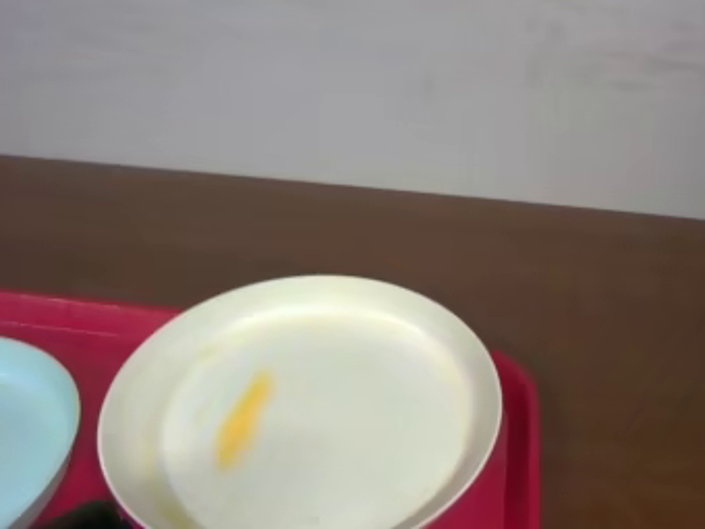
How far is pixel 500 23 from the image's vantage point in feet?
1.734

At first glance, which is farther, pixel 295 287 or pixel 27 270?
pixel 27 270

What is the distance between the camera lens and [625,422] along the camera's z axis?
1.120 feet

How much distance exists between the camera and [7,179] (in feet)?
2.124

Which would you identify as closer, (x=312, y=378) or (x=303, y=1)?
(x=312, y=378)

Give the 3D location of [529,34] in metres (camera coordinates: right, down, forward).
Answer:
(0.142, -0.183, 0.526)

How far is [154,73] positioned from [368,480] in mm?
455

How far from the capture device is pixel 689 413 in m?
0.344

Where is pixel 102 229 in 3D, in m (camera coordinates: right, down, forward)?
(-0.191, -0.027, 0.555)

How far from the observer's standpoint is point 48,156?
69.8 centimetres

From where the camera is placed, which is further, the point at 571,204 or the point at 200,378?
the point at 571,204

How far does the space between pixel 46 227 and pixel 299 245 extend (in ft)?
0.654

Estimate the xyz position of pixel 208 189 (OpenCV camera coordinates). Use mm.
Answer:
(-124, -65, 622)

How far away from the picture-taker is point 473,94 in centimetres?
56.0

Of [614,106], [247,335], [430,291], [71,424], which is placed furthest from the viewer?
[614,106]

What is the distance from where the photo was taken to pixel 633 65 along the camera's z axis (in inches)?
20.24

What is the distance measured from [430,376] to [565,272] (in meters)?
0.180

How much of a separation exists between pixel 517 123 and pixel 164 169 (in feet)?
1.094

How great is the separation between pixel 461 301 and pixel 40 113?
458 millimetres

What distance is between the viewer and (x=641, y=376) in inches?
14.65

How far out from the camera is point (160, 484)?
0.306 m

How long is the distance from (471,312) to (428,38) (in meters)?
0.243

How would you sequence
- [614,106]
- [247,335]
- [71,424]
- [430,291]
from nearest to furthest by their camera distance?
[71,424] → [247,335] → [430,291] → [614,106]
